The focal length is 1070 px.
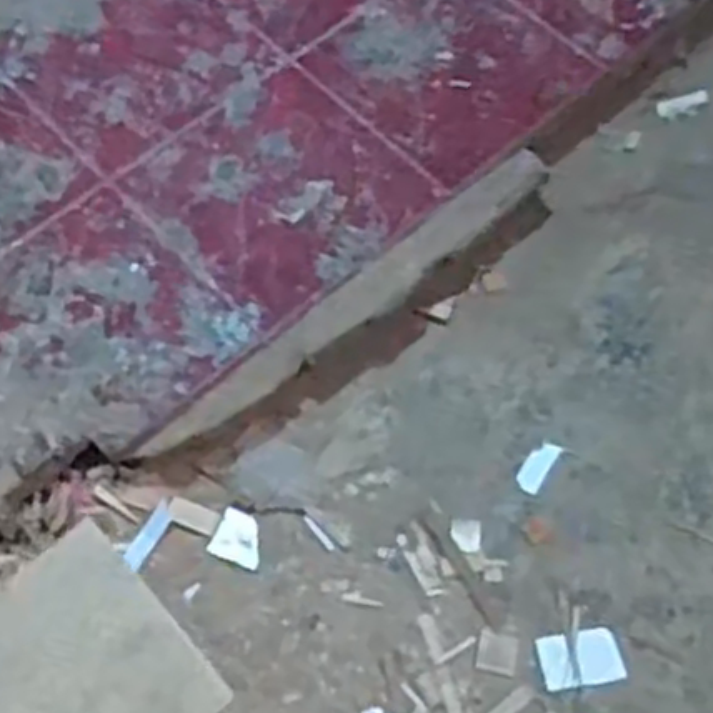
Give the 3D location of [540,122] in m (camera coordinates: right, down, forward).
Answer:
(0.235, -0.298, 1.362)

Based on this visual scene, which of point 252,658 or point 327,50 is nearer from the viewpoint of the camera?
point 252,658

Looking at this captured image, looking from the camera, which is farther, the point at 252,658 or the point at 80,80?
the point at 80,80

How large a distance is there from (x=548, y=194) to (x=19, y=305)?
69.2 centimetres

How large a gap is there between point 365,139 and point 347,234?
0.488 feet

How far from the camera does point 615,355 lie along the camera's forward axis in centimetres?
135.2

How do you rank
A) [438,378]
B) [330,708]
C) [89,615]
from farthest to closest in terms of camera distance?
[438,378], [330,708], [89,615]

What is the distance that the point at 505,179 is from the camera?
1.34 metres

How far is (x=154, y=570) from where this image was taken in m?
1.20

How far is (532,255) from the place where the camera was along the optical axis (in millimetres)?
1407

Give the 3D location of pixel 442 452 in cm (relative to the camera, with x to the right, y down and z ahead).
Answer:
(10.3, 11.5, 129.6)

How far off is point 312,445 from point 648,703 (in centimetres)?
46.8

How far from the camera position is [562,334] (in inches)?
53.75

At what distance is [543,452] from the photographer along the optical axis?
1291mm

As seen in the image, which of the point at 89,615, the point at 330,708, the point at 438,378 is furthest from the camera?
the point at 438,378

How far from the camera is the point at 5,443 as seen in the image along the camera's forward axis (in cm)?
115.2

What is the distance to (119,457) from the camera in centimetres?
117.0

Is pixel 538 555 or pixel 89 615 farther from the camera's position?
pixel 538 555

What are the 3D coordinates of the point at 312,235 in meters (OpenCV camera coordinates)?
(-0.053, -0.144, 1.271)

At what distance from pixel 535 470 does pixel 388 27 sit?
0.61 metres

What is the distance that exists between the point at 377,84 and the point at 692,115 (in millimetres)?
440

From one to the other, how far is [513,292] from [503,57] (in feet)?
1.00

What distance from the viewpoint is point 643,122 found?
145.8 cm
